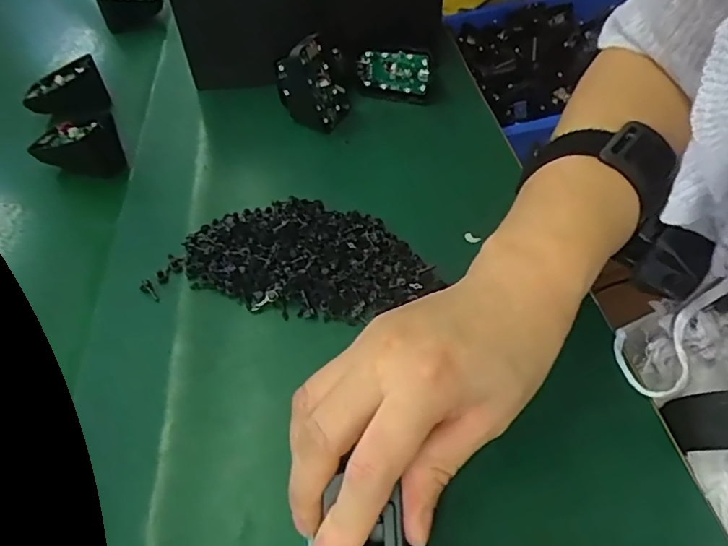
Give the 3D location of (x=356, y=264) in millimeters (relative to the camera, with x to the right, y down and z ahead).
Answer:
(-5, -5, 333)

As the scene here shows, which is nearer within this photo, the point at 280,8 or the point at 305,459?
the point at 305,459

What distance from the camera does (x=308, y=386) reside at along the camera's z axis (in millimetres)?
222

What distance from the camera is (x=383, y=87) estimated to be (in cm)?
46.9

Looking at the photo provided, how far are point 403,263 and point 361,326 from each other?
0.050 m

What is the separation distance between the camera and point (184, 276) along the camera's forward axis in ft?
1.098

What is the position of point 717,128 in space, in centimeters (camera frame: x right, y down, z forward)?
(12.7, -5.2, 19.1)

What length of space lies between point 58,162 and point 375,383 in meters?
0.340

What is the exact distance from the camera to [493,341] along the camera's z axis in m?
0.206

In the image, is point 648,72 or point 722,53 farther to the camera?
point 648,72

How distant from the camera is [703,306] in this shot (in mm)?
271

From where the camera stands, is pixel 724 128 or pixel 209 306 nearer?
pixel 724 128

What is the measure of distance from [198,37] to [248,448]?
1.204ft

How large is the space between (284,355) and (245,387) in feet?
0.092

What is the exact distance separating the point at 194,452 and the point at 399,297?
138 mm

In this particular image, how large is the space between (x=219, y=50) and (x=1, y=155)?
113.8cm

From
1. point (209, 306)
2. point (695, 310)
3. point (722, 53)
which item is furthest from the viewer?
point (209, 306)

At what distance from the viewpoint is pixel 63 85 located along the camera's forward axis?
0.456 metres

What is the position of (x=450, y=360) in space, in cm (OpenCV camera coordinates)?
(3.2, 3.2, 19.5)

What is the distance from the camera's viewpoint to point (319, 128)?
441mm

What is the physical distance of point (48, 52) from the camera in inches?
44.24

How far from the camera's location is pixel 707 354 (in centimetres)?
26.1

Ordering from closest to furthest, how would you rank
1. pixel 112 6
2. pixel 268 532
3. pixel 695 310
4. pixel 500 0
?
pixel 268 532 < pixel 695 310 < pixel 112 6 < pixel 500 0
